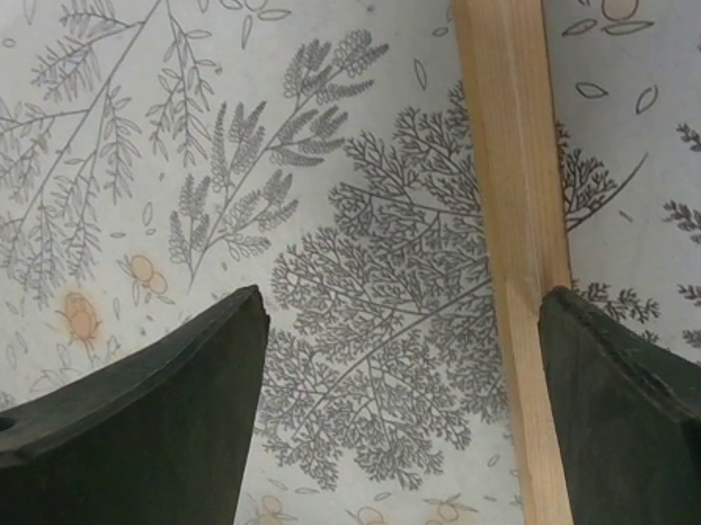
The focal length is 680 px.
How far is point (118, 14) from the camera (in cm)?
20.2
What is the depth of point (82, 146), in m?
0.226
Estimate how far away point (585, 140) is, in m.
0.158
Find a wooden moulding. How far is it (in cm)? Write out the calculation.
Pixel: (497, 102)
Edges: (483, 214), (561, 203)
Size in pixels = sqrt((561 - 483)^2 + (214 - 203)^2) = 79 px
True size: about 1.8 cm
Depth = focal length * true size / size in pixels = 680 * 1.8 / 79 = 15.5 cm
